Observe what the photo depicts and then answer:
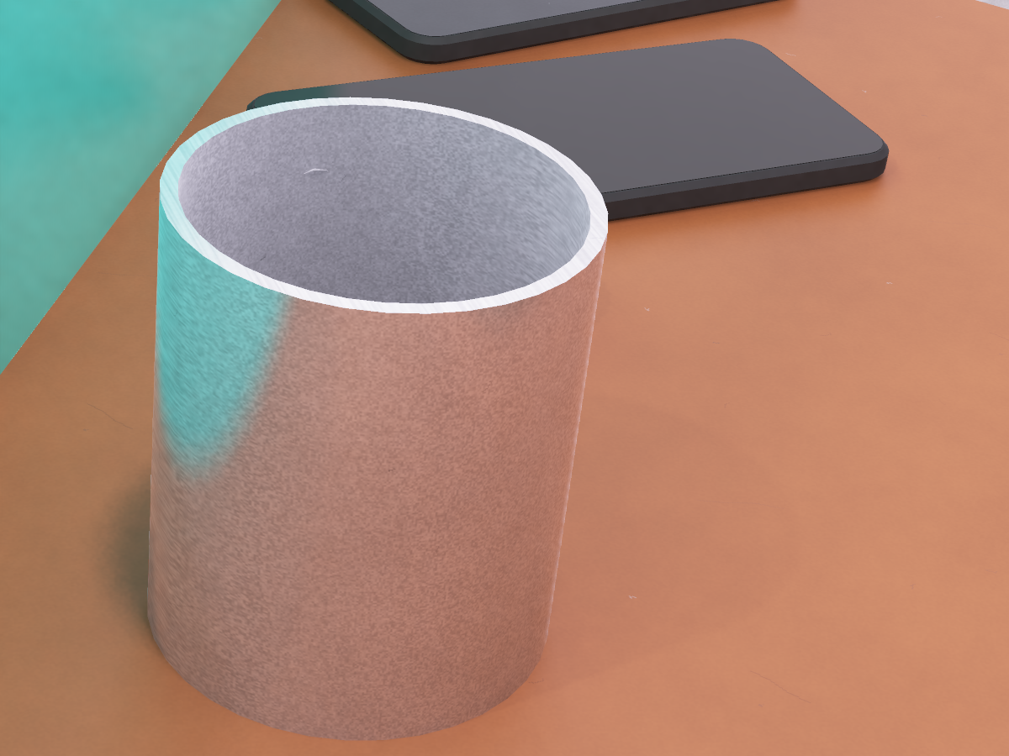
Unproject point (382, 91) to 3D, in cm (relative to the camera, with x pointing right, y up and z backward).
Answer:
(-3.2, 7.5, -60.0)

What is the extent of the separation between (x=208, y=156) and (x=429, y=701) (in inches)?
4.01

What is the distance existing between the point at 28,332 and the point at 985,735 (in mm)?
219

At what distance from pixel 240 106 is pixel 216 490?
0.786ft

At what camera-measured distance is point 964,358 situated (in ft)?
1.749

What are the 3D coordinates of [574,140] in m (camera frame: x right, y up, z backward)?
(0.018, 0.061, -0.588)

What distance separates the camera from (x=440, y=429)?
36.8cm

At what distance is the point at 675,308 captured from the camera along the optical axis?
1.766 ft

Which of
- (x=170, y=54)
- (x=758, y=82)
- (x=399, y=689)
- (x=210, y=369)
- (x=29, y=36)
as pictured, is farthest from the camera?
(x=758, y=82)

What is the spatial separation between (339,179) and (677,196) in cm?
17.1

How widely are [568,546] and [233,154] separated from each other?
107mm

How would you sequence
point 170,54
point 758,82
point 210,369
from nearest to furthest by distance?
1. point 210,369
2. point 170,54
3. point 758,82

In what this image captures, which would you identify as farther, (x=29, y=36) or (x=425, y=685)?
(x=29, y=36)

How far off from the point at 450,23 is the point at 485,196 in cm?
23.4

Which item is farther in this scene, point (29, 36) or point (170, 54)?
point (170, 54)

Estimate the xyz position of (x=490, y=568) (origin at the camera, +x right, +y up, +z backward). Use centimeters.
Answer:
(-0.2, -3.2, -39.0)

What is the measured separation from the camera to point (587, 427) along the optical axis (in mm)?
492

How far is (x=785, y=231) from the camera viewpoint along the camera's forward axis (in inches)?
22.70

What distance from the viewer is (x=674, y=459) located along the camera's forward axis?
1.590 ft

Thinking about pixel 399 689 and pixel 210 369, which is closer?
pixel 210 369

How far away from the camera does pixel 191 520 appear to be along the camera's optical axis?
1.280 ft

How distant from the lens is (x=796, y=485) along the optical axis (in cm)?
48.1

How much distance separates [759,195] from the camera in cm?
58.8
